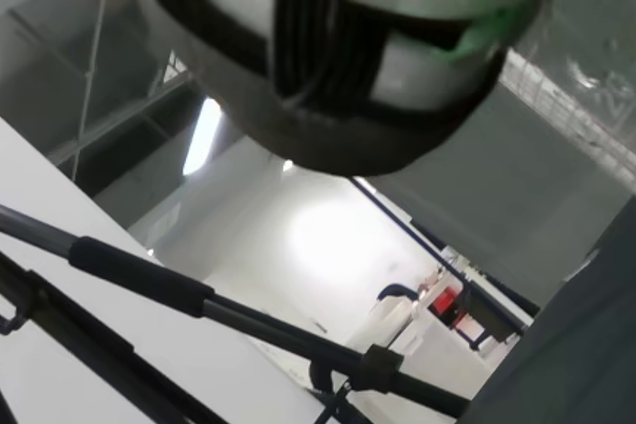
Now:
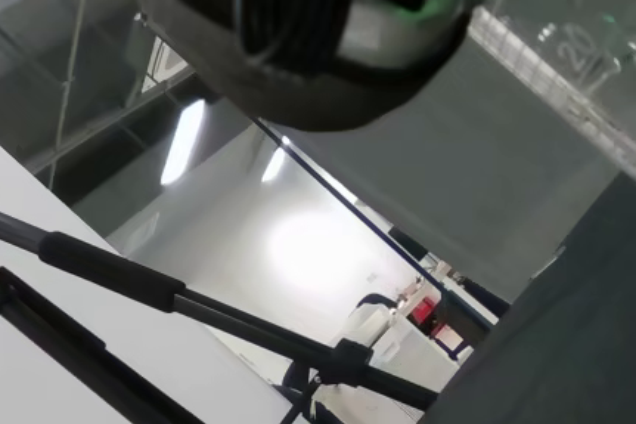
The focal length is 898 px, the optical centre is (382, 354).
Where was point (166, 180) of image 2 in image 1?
[187, 171]
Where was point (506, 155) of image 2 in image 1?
[533, 150]
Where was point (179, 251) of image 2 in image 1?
[200, 242]
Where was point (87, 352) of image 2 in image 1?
[117, 356]
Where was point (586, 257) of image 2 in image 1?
[623, 268]
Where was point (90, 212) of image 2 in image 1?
[112, 202]
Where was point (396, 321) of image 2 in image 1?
[418, 314]
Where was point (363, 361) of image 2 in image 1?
[393, 368]
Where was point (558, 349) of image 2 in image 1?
[600, 370]
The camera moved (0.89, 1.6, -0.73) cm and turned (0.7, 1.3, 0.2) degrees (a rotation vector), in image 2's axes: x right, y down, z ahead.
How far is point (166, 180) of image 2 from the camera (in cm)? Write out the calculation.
Match in image 1: (187, 171)
Lens distortion: small
Without the rotation = (187, 171) rotated by (-0.7, -1.3, -0.2) degrees = (165, 182)
Parallax in y = 182 - 180 = 2 px, too small to triangulate
Estimated depth ≈ 862.2 cm
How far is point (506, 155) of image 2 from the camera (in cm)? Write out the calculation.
Match in image 1: (533, 150)
Lens distortion: small
Without the rotation = (533, 150) rotated by (-0.7, -1.3, -0.2) degrees = (511, 162)
Parallax in y = 162 - 155 = 7 px, too small to triangulate
Estimated depth ≈ 185.5 cm
